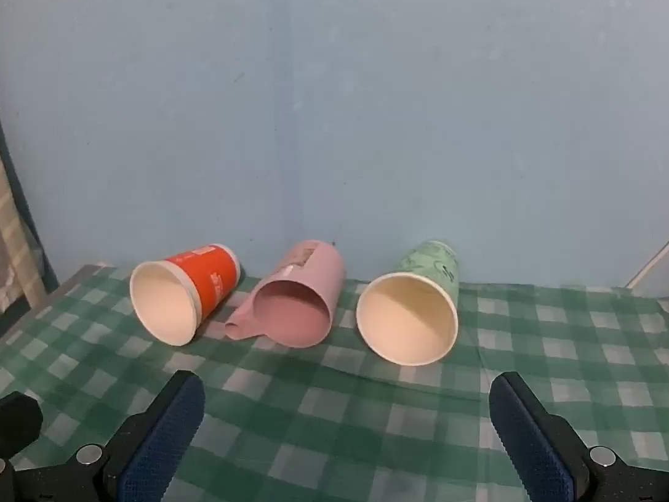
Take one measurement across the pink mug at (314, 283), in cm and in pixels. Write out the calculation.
Real size ≈ 10.8 cm
Edge pixels: (268, 337), (340, 254)
Apparent size = √((340 - 268)² + (337 - 254)²) = 110 px
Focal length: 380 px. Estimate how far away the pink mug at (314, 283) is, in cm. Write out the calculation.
Distance from the camera = focal length · real size / apparent size = 380 · 10.8 / 110 = 37.3 cm
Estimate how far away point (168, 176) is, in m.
0.422
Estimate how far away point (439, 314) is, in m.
0.348
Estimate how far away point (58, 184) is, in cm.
45.4
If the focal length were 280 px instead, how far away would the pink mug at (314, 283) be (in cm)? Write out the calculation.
Distance from the camera = focal length · real size / apparent size = 280 · 10.8 / 110 = 27.5 cm
